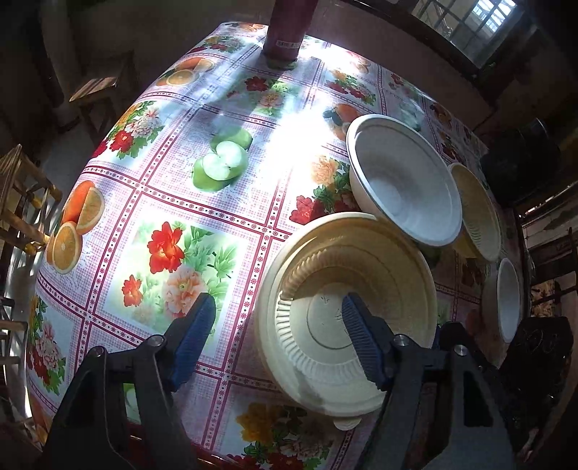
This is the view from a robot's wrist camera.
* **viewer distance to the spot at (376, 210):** 16.0 cm
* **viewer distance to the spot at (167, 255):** 16.0 cm
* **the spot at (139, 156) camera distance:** 17.8 cm
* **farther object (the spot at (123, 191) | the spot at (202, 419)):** The spot at (123, 191)
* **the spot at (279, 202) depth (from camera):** 19.8 cm
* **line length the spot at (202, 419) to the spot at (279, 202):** 20.0 cm
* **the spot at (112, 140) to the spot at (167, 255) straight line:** 15.1 cm
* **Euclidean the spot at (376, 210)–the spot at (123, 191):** 21.8 cm
